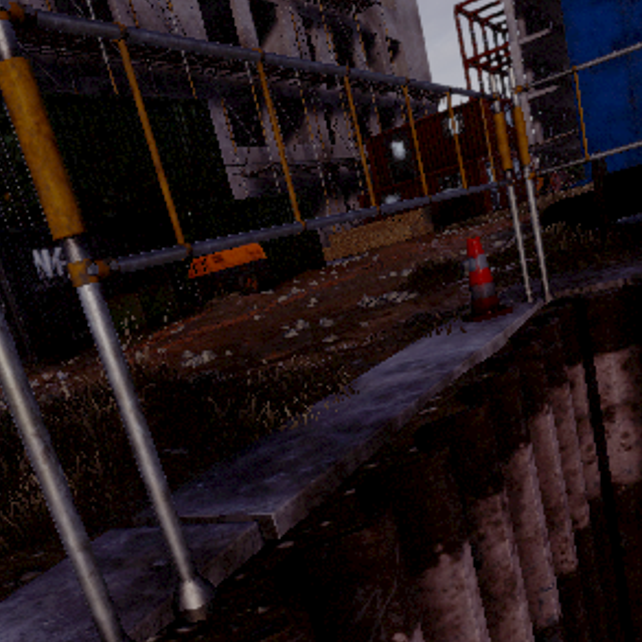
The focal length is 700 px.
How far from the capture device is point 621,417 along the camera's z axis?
4506 millimetres

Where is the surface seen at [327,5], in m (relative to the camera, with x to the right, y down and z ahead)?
(0.21, -15.61, 40.66)

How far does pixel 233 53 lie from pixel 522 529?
2.24m

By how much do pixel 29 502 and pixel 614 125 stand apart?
61.4 meters

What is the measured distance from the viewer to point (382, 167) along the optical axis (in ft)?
123

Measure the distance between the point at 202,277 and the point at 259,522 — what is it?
50.8 feet

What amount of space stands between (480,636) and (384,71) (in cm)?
4772

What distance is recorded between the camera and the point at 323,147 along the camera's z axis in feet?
123

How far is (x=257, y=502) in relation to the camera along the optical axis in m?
2.12

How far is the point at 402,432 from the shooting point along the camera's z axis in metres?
2.72

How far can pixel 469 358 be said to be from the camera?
3.53 metres

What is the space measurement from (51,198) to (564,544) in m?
3.13

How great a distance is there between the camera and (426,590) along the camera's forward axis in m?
2.18

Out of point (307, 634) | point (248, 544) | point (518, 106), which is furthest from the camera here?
point (518, 106)

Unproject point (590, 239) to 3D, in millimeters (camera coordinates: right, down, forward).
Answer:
(2164, -580, 6032)

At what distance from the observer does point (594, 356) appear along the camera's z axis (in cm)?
451

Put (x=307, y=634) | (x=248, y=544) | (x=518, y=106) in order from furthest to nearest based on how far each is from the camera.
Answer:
1. (x=518, y=106)
2. (x=248, y=544)
3. (x=307, y=634)

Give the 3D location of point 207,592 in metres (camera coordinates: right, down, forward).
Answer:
(-0.27, 0.65, 1.56)

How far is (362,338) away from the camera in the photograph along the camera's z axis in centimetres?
541

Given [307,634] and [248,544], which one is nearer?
[307,634]

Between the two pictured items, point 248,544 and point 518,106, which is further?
point 518,106

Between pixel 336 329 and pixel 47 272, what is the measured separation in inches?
381
